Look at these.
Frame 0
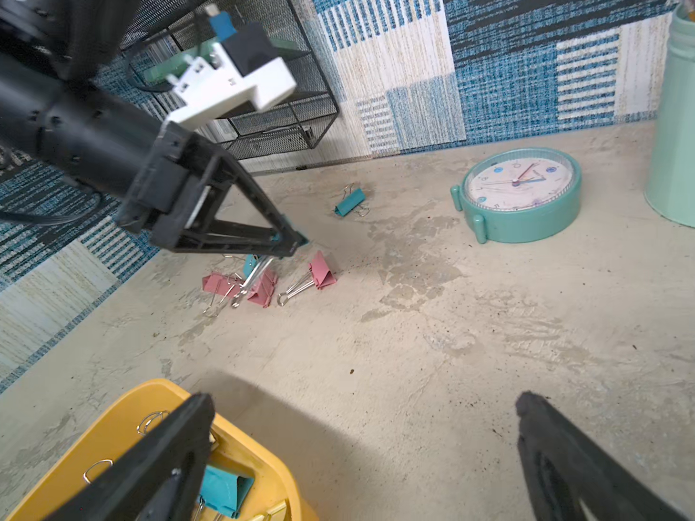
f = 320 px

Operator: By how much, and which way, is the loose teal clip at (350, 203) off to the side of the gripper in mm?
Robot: 26 mm to the left, approximately.
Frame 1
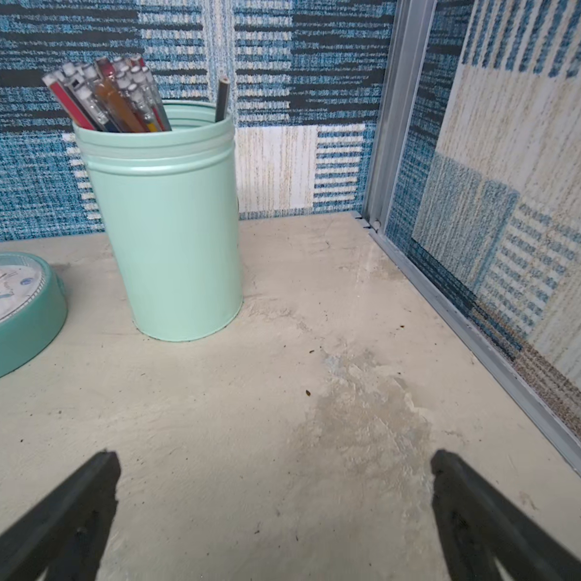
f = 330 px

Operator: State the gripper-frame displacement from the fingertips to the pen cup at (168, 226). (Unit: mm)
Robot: 75 mm to the left, 23 mm up and 156 mm forward to reach the pen cup at (168, 226).
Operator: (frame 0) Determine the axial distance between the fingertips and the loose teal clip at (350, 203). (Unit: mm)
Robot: Approximately 426 mm.
